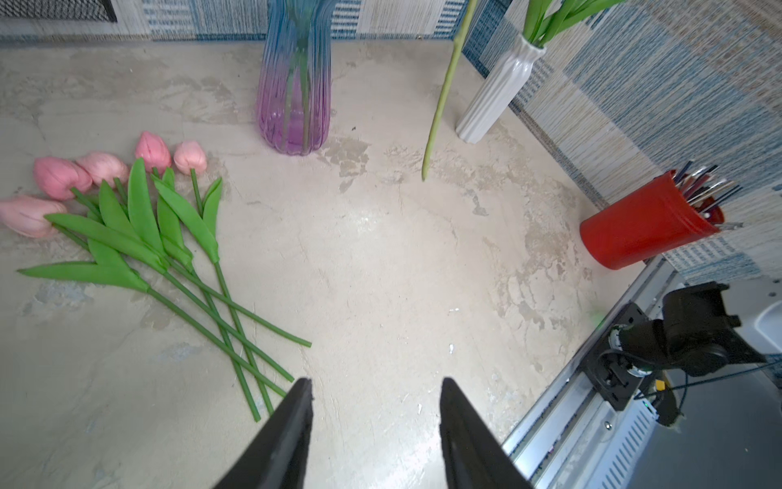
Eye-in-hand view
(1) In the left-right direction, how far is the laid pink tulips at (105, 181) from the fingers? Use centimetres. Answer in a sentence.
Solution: The left/right gap between the gripper fingers and the laid pink tulips at (105, 181) measures 28.9 cm left.
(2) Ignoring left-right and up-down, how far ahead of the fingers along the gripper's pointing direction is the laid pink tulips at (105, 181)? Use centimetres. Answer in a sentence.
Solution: The approach-axis offset between the TCP and the laid pink tulips at (105, 181) is 22.1 cm.
